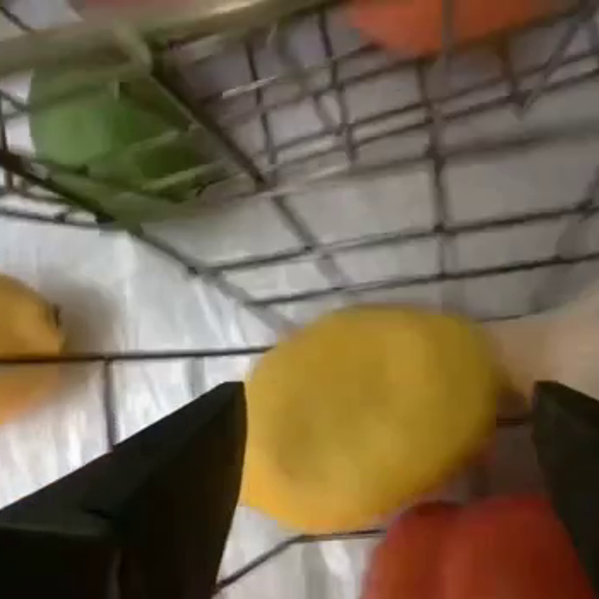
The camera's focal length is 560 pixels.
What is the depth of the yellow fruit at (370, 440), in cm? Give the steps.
Physical size ≈ 5.3 cm
Edge pixels: (367, 524), (377, 307)
Apparent size = √((377 − 367)² + (524 − 307)²) = 217 px
Distance from the camera = focal length × physical size ÷ apparent size = 560 × 5.3 ÷ 217 = 13.7 cm
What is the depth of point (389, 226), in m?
0.171
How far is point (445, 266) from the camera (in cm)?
16.7
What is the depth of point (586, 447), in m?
0.085
